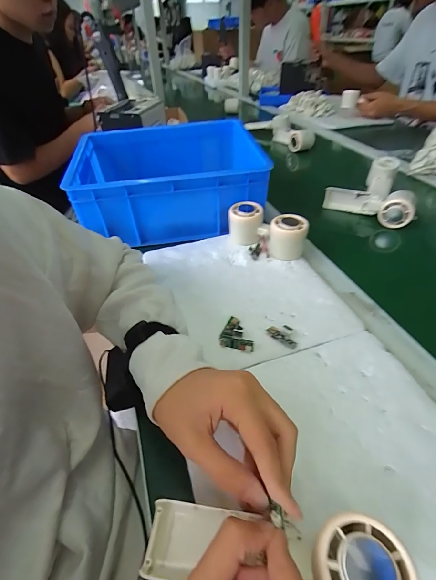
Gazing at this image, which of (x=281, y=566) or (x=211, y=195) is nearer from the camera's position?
(x=281, y=566)

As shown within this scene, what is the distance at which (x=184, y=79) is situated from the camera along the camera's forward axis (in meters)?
2.30

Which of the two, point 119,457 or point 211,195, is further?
point 211,195

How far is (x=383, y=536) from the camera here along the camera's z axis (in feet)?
0.60

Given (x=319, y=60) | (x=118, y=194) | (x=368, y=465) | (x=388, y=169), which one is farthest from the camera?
(x=319, y=60)

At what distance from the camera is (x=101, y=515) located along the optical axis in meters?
0.30

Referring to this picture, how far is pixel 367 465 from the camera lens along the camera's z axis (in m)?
0.26

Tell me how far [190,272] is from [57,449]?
0.912 feet

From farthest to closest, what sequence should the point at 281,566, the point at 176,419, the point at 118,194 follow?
1. the point at 118,194
2. the point at 176,419
3. the point at 281,566

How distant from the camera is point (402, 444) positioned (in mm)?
271

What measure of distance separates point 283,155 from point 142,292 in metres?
0.81

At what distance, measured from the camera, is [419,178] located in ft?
2.40

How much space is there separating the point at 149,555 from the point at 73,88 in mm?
2233

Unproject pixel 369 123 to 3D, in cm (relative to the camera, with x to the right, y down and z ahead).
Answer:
(55.5, -61.0, 108.1)

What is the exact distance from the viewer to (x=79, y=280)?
0.31m

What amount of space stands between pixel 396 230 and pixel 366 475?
1.524ft

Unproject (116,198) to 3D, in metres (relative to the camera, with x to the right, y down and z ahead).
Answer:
(-0.161, -0.145, 0.471)

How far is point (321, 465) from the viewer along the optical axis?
10.24 inches

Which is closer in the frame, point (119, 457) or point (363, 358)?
point (363, 358)

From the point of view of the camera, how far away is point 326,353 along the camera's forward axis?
1.140 ft

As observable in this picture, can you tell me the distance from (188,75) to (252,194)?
2.34m

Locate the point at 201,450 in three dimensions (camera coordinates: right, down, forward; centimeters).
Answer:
(-1.2, 11.8, 21.8)

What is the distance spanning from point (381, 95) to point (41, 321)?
1.29m
